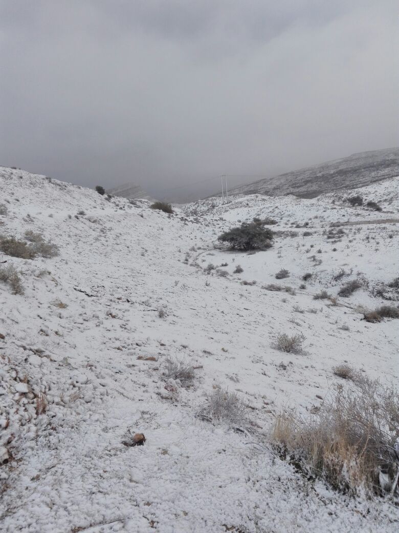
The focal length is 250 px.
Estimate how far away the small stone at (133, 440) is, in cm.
233.6
